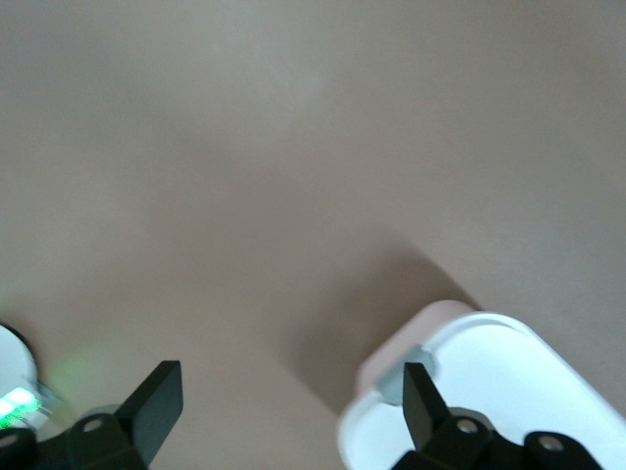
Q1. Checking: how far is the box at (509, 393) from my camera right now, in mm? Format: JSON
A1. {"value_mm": 372}

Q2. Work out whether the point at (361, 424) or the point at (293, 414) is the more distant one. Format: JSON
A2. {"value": "point at (293, 414)"}

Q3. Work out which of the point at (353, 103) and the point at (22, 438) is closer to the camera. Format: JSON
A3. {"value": "point at (22, 438)"}

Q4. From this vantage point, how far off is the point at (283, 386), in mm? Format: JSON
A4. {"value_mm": 557}

